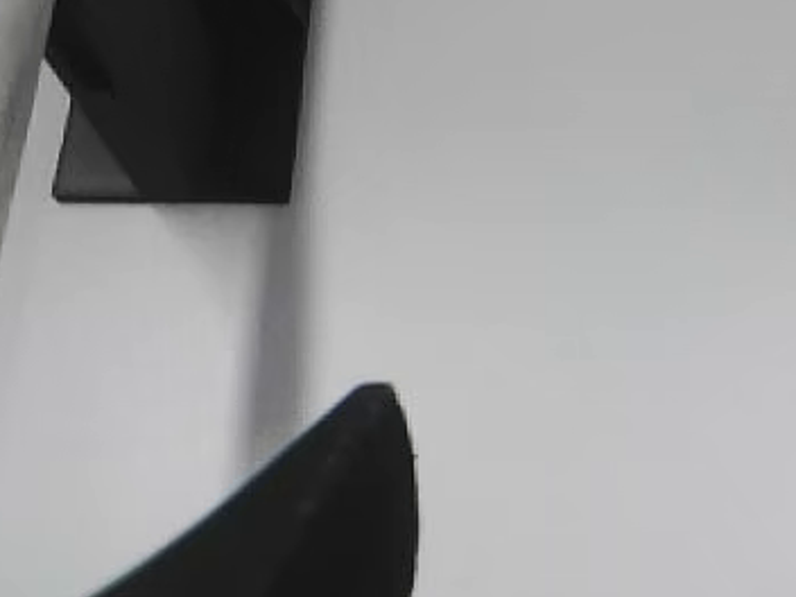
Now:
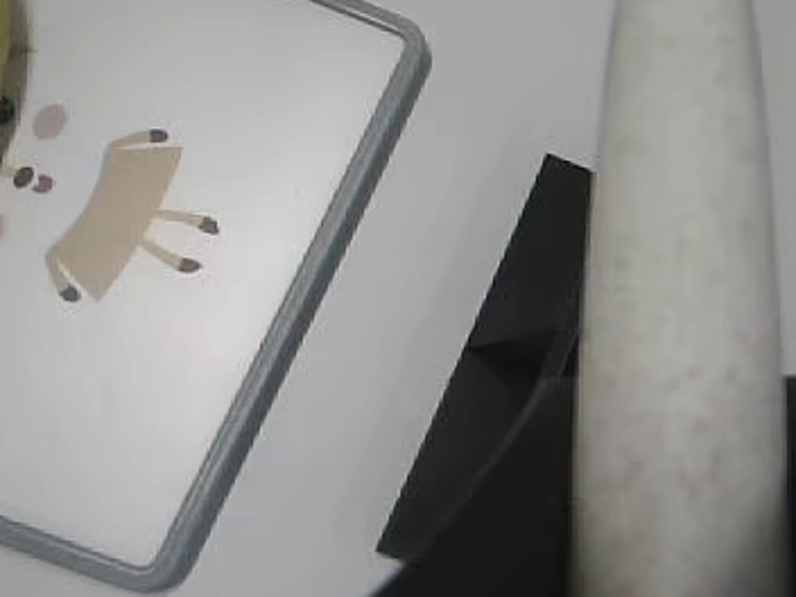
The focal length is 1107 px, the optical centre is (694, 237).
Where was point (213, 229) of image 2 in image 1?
out of view
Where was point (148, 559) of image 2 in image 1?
out of view
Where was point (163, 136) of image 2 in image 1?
out of view
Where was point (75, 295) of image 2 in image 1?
out of view
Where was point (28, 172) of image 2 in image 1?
out of view
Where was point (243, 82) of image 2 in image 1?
out of view
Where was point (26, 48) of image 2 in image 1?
out of view
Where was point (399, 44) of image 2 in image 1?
out of view
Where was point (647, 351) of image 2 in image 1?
out of view
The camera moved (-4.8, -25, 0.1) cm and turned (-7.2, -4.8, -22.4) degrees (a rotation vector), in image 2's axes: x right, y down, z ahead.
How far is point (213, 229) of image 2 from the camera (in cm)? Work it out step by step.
Same point in image 1: out of view, so can't triangulate
Depth ≈ 40.7 cm
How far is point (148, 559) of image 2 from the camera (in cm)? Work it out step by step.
Same point in image 1: out of view, so can't triangulate
Depth ≈ 37.7 cm
